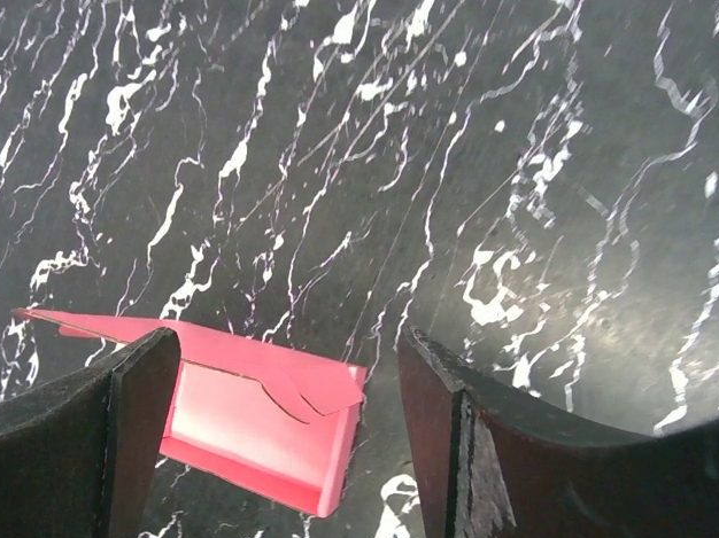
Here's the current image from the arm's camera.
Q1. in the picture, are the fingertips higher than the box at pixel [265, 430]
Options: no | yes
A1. yes

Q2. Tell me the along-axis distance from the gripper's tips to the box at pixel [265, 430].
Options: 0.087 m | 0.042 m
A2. 0.042 m

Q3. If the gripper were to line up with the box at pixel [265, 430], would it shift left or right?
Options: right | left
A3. left

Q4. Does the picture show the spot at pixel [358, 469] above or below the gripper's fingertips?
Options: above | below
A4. below

